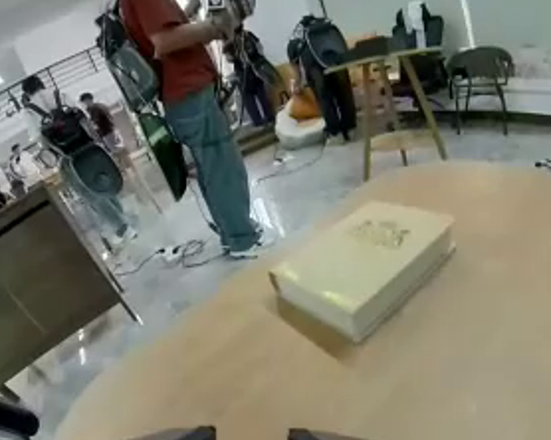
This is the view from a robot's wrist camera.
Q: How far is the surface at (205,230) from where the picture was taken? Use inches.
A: The z-distance from the camera to the surface at (205,230) is 78.6 inches.
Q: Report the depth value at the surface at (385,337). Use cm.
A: The depth of the surface at (385,337) is 28.8 centimetres.
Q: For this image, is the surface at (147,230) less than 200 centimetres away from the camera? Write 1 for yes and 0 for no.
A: 0
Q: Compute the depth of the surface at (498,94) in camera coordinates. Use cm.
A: The surface at (498,94) sits 215.8 centimetres from the camera.
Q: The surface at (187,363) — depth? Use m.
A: Relative to the camera, the surface at (187,363) sits at a depth of 0.334 metres.
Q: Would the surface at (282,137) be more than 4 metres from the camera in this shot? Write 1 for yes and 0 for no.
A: 0
